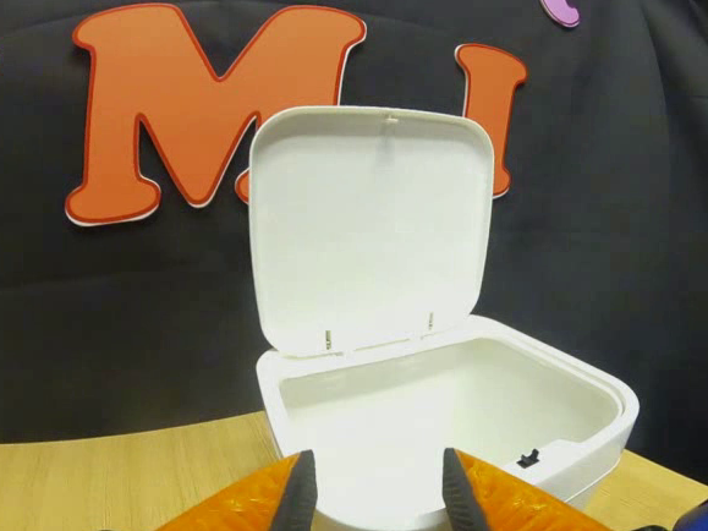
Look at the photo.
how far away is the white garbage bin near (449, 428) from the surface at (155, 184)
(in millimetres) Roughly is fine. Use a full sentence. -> Measured point to point, the surface at (155, 184) and the white garbage bin near (449, 428) are 444 mm apart.
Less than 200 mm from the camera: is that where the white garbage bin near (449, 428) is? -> No
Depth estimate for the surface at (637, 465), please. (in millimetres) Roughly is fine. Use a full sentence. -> The estimated depth of the surface at (637, 465) from the camera is 380 mm.
